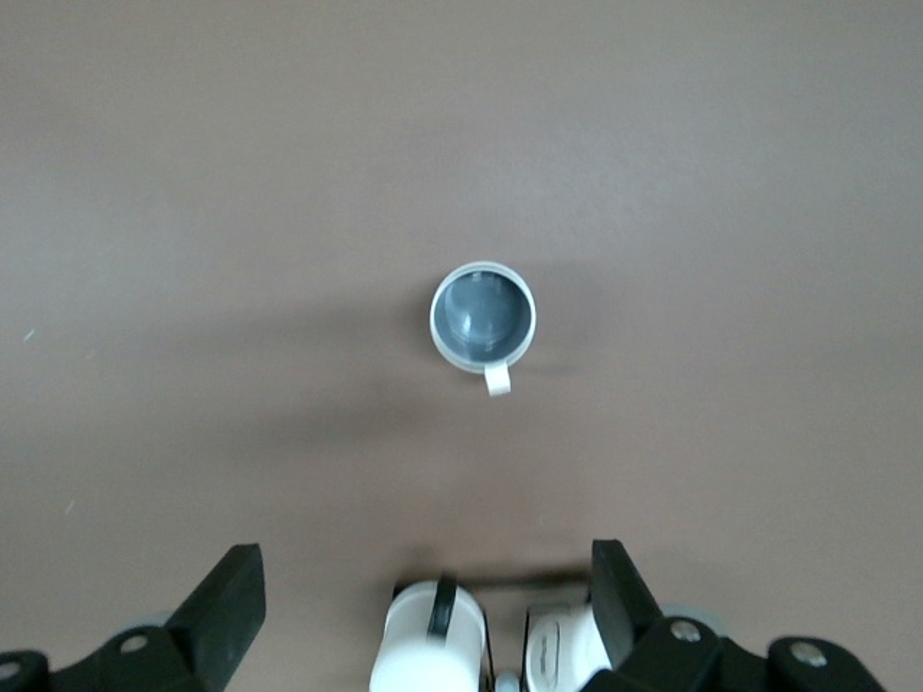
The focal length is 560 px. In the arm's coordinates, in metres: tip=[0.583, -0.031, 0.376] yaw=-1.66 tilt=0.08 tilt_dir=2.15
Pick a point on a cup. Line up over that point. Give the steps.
Cup: at (485, 316)
Going straight down, the gripper lands at: (471, 357)
Gap right in the picture: about 0.011 m
Gap up in the picture: about 0.030 m
Picture right, in the arm's axes = (cos(yaw), sin(yaw)) = (cos(-1.66), sin(-1.66)) = (-0.089, -0.996)
Picture up, in the arm's axes = (-sin(yaw), cos(yaw)) = (0.996, -0.089)
Move = gap right * picture right + gap up * picture up = 0.011 * (-0.089, -0.996) + 0.030 * (0.996, -0.089) = (0.029, -0.014) m
Target = tip + move = (0.583, -0.031) + (0.029, -0.014) = (0.612, -0.045) m
Length of the move = sqrt(0.029^2 + (-0.014)^2) = 0.032 m
Lined up before the move (within 0.02 m)? 0.032 >= 0.02, so no
